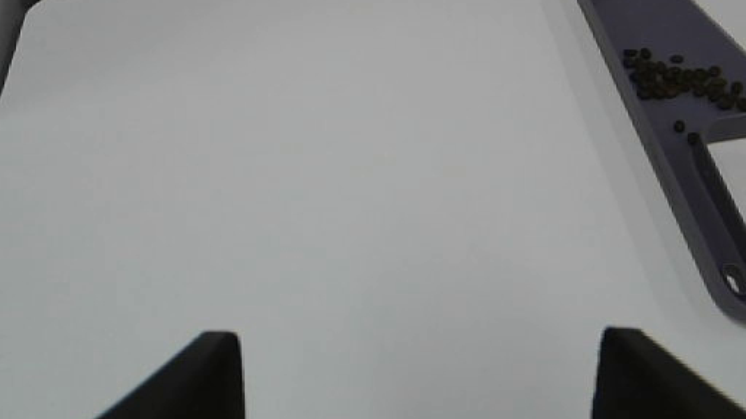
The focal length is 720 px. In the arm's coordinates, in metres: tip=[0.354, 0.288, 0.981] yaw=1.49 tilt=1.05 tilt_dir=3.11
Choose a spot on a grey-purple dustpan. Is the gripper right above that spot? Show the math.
Grey-purple dustpan: at (711, 186)
Going straight down, the gripper lands: below the image
Error right in the image ≈ 0.167 m
Error up in the image ≈ 0.231 m
Image right, in the arm's axes = (cos(yaw), sin(yaw)) = (cos(1.49), sin(1.49)) = (0.081, 0.997)
Image up, in the arm's axes = (-sin(yaw), cos(yaw)) = (-0.997, 0.081)
Move = error right × image right + error up × image up = 0.167 × (0.081, 0.997) + 0.231 × (-0.997, 0.081) = (-0.217, 0.185) m
Target = tip + move = (0.354, 0.288) + (-0.217, 0.185) = (0.137, 0.473) m
Length of the move = √((-0.217)² + 0.185²) = 0.285 m
Lined up (within 0.02 m)? 0.285 ≥ 0.02, so no
